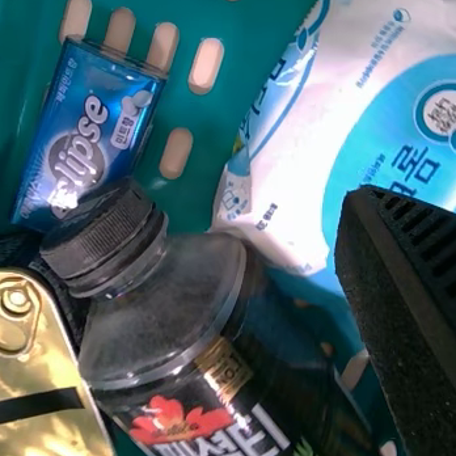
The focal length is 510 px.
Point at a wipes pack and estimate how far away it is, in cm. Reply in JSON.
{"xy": [412, 88], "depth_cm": 15.8}
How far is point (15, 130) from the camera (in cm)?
20.6
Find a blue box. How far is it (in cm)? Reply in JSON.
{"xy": [85, 133], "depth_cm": 18.4}
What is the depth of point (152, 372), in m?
0.152
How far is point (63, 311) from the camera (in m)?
0.181
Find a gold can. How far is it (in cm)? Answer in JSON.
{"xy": [25, 378], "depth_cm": 18.6}
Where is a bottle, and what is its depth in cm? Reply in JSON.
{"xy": [195, 355], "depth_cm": 14.9}
